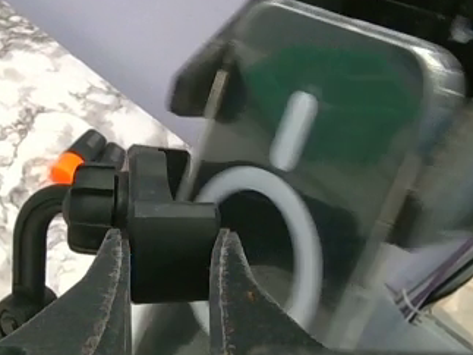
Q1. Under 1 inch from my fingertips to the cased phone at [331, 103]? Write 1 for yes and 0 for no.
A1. 0

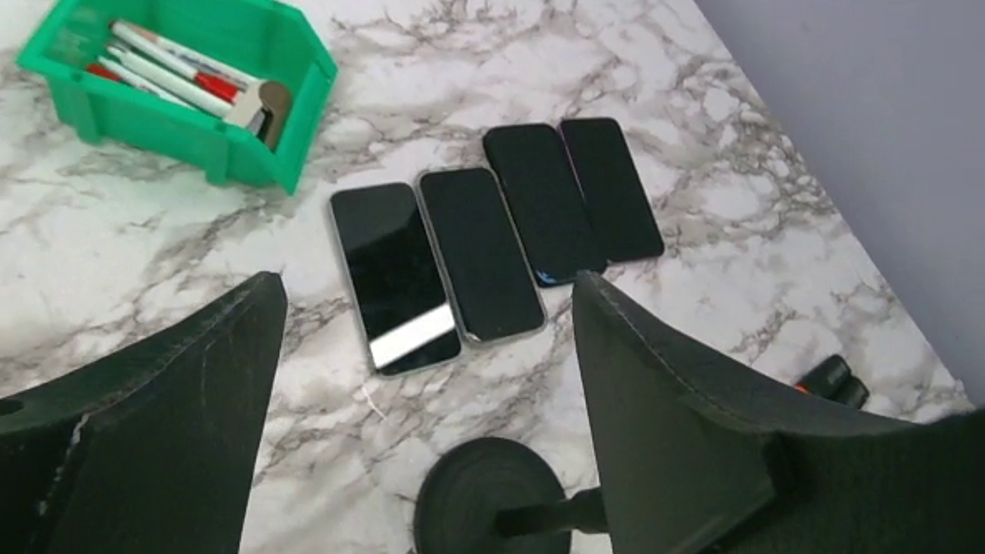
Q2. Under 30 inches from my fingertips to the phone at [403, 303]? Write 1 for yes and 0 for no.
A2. 1

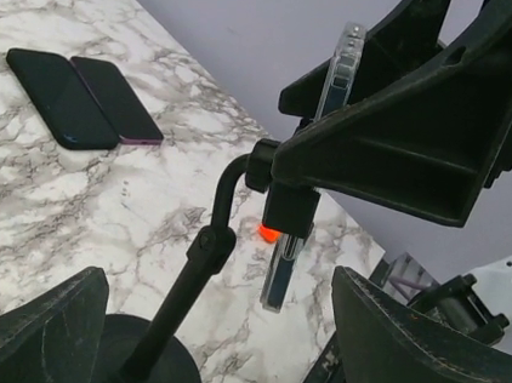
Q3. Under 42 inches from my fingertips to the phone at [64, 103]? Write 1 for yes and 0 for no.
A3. 1

